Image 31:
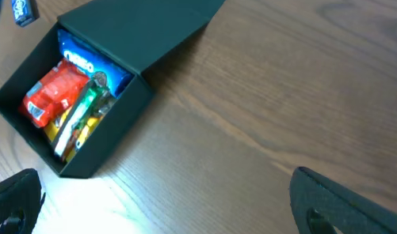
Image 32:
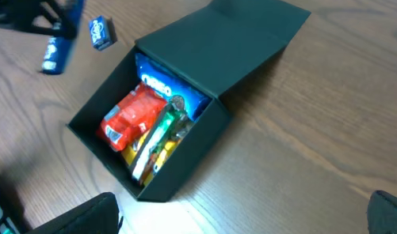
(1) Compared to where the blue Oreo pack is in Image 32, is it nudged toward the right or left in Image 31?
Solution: Left.
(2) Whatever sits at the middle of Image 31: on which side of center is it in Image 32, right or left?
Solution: Right.
